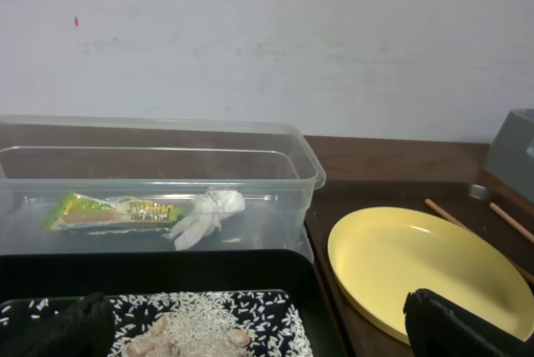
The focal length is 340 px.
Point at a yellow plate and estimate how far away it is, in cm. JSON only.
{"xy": [402, 251], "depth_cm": 36.0}
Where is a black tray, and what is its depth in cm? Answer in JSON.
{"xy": [7, 277], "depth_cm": 26.1}
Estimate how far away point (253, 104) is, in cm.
58.0
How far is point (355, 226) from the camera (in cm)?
37.4
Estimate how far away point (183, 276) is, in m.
0.286
